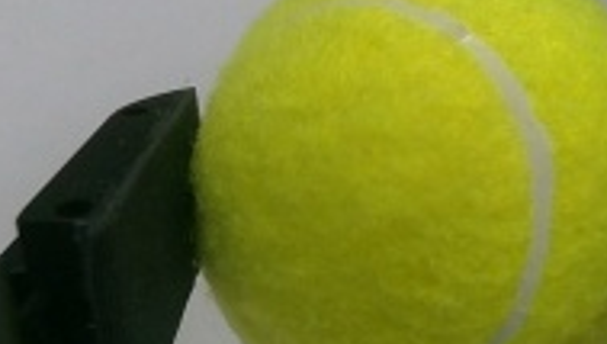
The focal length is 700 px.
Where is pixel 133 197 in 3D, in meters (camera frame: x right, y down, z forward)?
(-0.020, 0.003, 0.085)

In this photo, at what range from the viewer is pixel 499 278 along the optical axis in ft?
0.263

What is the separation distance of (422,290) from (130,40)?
212 mm

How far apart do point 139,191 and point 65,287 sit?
0.014 m

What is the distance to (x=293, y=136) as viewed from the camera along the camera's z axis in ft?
0.285

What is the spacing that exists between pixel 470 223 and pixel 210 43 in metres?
0.205

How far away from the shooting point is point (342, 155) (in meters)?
0.083

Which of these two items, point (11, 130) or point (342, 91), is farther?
point (11, 130)

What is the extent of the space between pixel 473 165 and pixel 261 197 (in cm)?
2.8

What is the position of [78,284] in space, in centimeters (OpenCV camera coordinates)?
(-2.4, 1.2, 7.9)

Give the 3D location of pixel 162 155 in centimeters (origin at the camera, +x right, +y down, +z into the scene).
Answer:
(-1.8, -0.2, 9.5)

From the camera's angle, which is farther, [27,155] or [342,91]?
[27,155]

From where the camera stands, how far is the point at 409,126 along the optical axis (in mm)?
80

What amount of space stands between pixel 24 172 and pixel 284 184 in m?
0.170

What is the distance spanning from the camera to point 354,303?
0.283 ft

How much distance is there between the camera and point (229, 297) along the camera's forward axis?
0.100m

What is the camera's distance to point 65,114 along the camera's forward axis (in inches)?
9.78

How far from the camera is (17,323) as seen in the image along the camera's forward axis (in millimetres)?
72

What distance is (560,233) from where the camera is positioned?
8.0cm

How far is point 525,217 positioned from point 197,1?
22.7 centimetres
